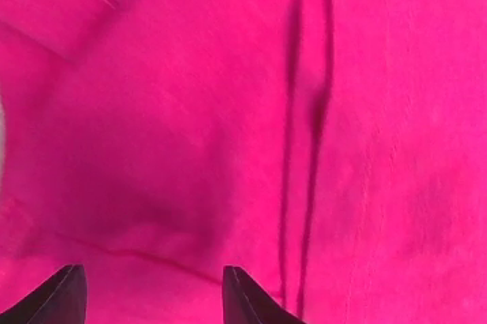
Does reaching the red cloth at (327, 85) mean moving the hand left or right?
Answer: right
In gripper-forward terms, how far away is the red cloth at (327, 85) from the tips in centimetres?
Answer: about 4.1 centimetres
